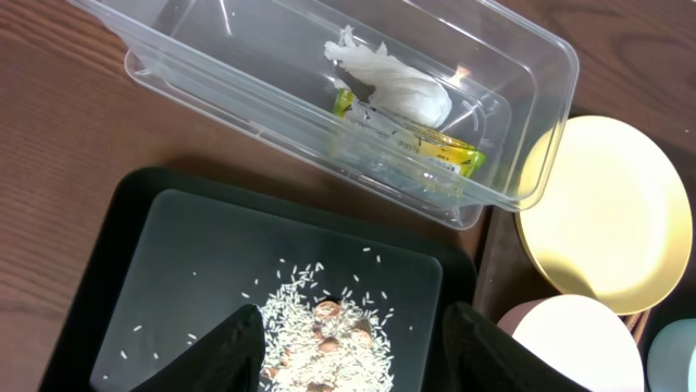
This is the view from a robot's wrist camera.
Query: need to line the fingers up with the rice near column 332, row 333, which way, left or right? Tell me briefly.
Result: Hmm, left.
Query: Distance from the jaw tips to the rice near column 332, row 333 along the approach axis? Tell me briefly.
Result: Approx. 13.4 cm.
Query: From the end effector's own viewpoint, up or down to point at the rice near column 332, row 333? Answer in a sentence.
Result: I'd say down.
